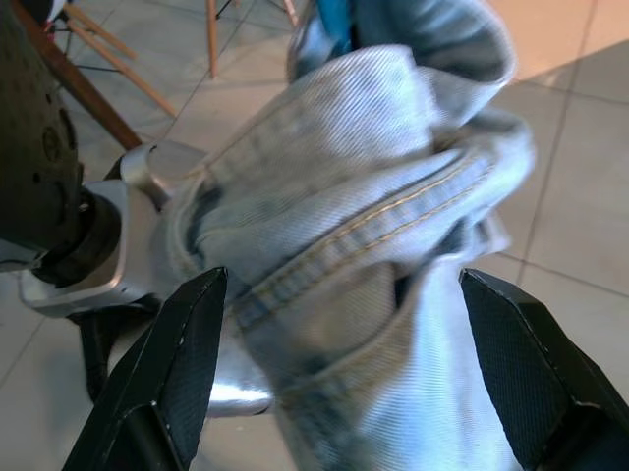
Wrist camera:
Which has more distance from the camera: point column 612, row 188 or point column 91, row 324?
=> Point column 612, row 188.
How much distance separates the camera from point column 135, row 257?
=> 34.7cm.
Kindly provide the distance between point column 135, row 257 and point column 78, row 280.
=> 4.6cm.
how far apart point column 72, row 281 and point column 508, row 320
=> 33.2cm.
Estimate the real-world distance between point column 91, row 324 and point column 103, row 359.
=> 3.2cm.
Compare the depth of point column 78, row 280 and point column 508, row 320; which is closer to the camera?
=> Point column 508, row 320.
